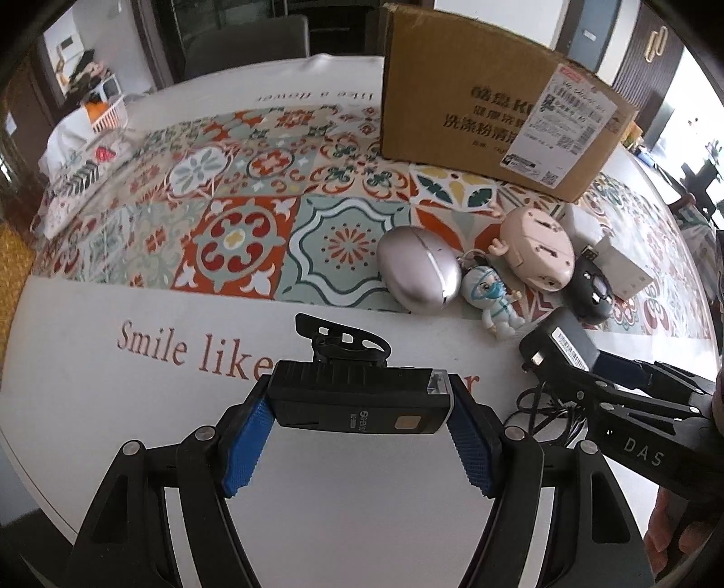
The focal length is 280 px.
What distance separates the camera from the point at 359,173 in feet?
0.774

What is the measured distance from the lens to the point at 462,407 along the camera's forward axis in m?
0.092

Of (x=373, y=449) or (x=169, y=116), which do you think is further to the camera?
(x=169, y=116)

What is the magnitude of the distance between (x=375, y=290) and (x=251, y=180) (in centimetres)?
16.6

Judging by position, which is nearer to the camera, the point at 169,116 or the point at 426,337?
the point at 426,337

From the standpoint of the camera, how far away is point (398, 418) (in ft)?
0.327

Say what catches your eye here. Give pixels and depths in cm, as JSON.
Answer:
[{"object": "black bike light", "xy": [362, 398], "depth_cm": 9.6}]

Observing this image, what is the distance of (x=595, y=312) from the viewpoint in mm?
160

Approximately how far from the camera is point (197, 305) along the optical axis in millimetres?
181

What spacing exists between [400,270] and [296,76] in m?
0.465

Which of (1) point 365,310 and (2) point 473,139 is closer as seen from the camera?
(1) point 365,310

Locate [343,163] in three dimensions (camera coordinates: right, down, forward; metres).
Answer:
(-0.015, -0.138, 0.242)

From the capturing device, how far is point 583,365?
133 millimetres

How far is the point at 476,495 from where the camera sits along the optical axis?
133mm

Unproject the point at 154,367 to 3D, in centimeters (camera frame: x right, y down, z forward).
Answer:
(-14.9, 4.4, 16.0)

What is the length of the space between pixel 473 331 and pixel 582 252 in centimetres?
13.7

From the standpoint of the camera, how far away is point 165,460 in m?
0.061

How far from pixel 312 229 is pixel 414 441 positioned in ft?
0.545
